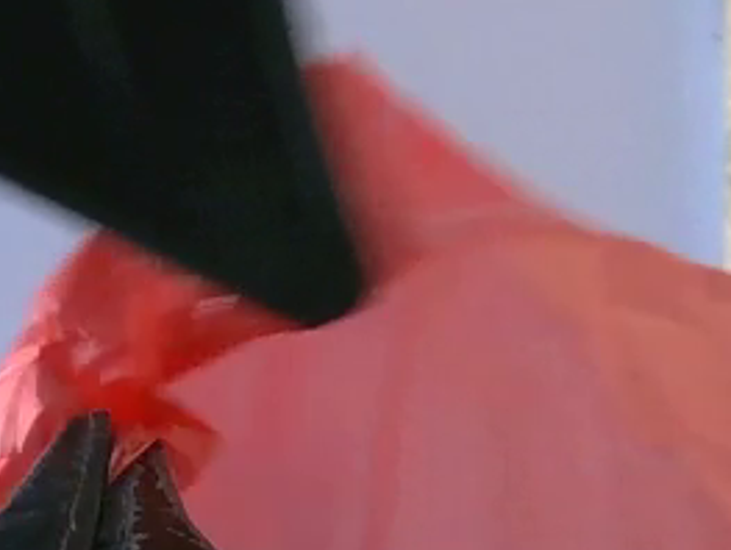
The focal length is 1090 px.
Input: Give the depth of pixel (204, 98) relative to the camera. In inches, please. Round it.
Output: 5 in
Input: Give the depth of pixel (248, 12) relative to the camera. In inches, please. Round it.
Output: 5 in
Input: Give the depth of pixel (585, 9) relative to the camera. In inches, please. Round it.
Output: 26 in
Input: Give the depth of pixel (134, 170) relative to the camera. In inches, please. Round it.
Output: 5 in
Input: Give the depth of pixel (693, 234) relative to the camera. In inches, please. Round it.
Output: 26 in
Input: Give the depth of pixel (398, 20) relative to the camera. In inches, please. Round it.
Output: 25 in
